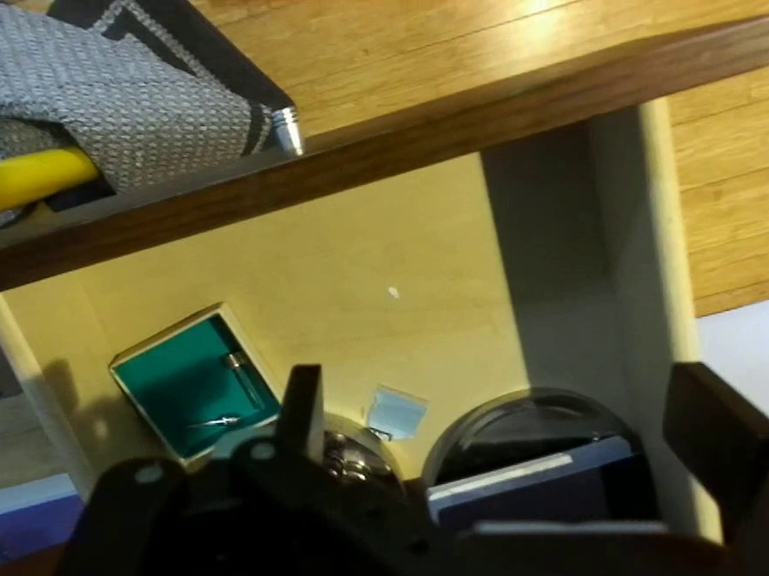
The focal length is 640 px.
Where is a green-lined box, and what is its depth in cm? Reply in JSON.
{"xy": [188, 383], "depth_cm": 36.1}
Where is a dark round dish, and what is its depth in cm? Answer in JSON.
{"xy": [544, 426], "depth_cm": 37.8}
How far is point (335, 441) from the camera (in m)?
0.364
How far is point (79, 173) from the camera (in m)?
1.265
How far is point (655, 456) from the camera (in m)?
0.360
